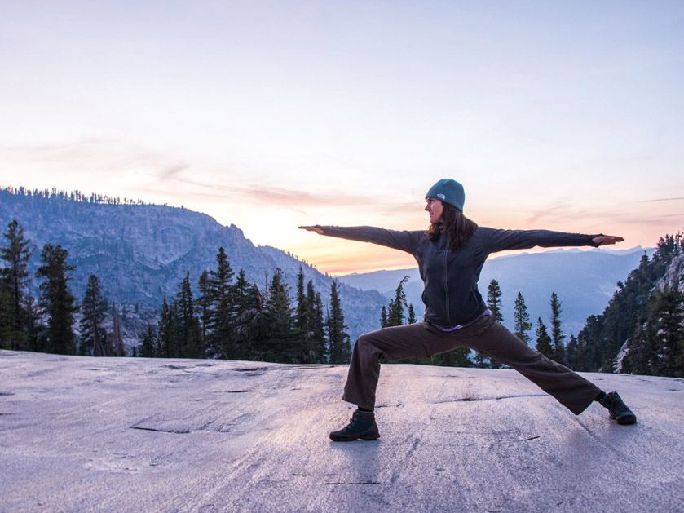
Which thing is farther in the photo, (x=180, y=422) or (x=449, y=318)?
(x=180, y=422)

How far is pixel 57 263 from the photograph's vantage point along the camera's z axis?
174 feet

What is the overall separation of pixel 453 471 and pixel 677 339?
53609 millimetres

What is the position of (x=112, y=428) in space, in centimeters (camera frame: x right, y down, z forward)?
(-223, 167, 484)

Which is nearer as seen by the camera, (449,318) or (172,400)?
(449,318)

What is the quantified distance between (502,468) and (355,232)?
7.92 feet

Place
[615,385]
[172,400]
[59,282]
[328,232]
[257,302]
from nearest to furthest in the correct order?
[328,232] → [172,400] → [615,385] → [257,302] → [59,282]

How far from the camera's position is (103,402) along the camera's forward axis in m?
6.21

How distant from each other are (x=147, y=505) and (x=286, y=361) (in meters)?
37.8

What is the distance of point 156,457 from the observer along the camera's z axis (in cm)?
376

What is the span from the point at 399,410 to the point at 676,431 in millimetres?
2480

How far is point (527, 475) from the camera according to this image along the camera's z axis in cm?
316

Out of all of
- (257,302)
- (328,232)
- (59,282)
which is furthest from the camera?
(59,282)

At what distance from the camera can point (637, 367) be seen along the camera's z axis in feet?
197

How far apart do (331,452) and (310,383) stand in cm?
386

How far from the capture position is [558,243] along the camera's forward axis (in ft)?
14.0

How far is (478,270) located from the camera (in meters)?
4.32

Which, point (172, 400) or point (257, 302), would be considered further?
point (257, 302)

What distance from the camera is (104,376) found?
8.30 m

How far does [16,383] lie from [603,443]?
7.65 m

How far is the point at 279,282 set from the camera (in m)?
47.5

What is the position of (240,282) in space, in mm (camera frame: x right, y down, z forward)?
(-8968, 2338, 44332)

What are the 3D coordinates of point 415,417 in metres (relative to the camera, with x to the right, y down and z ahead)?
(0.72, 1.59, 4.86)
